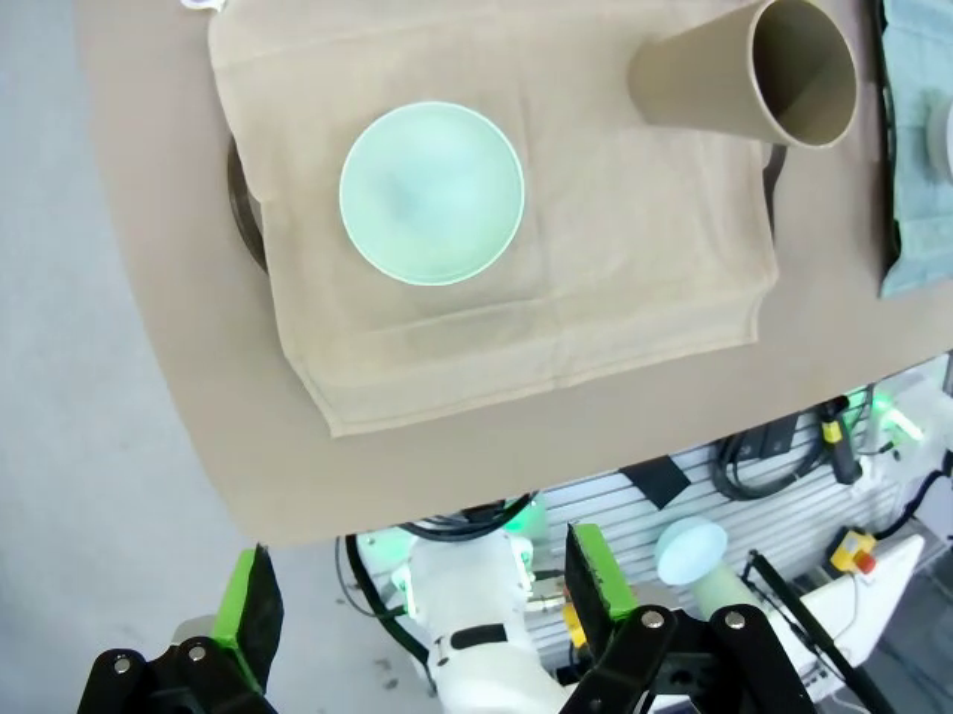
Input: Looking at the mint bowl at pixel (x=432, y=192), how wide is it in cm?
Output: 11.6
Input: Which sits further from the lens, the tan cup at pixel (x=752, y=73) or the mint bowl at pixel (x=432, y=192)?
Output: mint bowl
